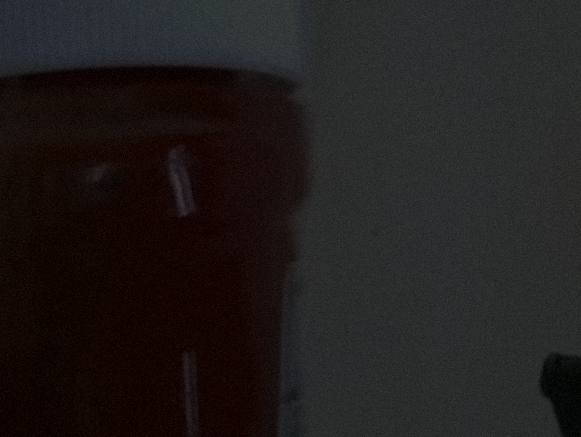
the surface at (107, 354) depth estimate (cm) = 8.2
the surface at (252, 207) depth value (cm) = 8.8
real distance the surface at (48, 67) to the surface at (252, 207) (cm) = 2.6
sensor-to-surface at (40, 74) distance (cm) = 8.7
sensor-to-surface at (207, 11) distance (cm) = 9.1
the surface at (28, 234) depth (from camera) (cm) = 8.5
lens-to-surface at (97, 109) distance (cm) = 8.6
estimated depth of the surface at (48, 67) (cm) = 8.6
